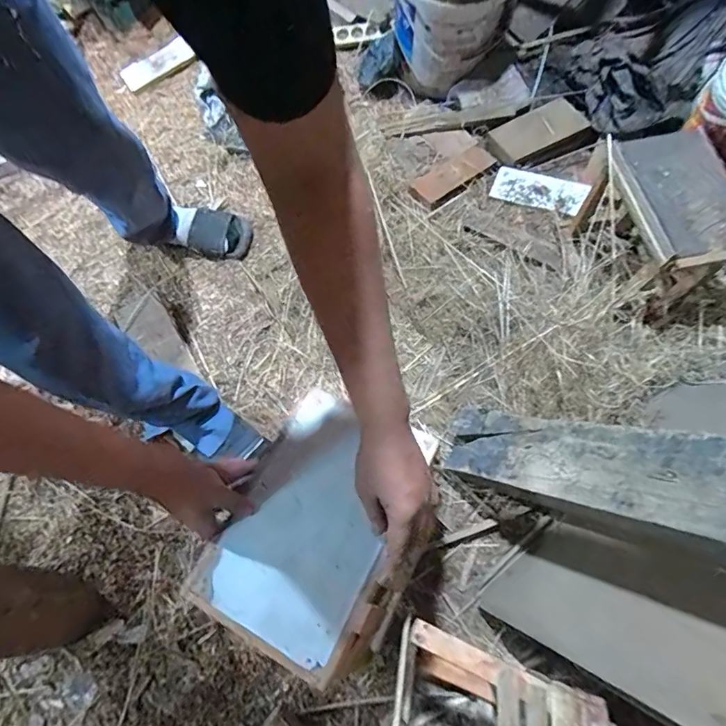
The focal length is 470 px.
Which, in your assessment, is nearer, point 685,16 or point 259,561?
point 259,561

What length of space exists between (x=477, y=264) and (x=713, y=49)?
0.711 metres

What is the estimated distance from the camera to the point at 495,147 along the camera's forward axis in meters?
1.217

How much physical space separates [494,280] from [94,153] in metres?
0.775

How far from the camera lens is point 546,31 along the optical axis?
134.2 cm

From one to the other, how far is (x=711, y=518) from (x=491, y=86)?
1.164 meters

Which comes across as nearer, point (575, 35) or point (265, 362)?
point (265, 362)

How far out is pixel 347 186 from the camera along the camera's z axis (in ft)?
1.165

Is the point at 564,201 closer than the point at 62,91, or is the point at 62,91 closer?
the point at 62,91

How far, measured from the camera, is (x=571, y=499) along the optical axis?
610 mm

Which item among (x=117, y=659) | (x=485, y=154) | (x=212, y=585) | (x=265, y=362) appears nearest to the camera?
(x=212, y=585)

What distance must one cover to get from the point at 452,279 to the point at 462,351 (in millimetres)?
175

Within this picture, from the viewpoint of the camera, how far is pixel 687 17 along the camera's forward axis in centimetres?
125.5

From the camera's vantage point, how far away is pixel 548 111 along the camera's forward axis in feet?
4.199

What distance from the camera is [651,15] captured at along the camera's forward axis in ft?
4.581

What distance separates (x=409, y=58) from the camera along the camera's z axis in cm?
124.9

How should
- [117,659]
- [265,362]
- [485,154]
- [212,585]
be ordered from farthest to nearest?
[485,154], [265,362], [117,659], [212,585]

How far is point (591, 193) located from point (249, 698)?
121.4cm

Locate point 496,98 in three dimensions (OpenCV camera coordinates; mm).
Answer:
(347, -689, 1230)

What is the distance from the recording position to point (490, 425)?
2.665 ft

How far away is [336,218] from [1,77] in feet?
1.370

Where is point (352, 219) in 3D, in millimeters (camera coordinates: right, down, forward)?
(-8, -112, 370)

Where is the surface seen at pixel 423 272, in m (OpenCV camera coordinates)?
(0.142, -0.212, 1.103)
